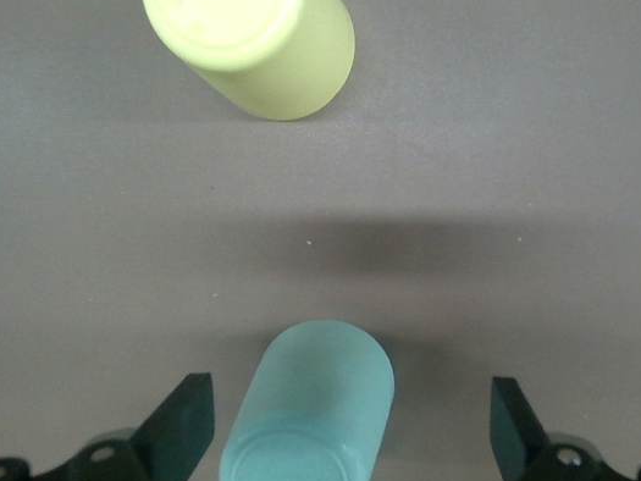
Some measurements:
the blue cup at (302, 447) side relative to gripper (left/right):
left
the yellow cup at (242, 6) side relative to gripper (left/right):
left
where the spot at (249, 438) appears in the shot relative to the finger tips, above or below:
below
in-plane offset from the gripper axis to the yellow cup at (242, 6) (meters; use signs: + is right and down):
(-0.038, -0.130)
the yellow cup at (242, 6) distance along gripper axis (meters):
0.008
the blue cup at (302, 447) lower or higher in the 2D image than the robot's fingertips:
lower
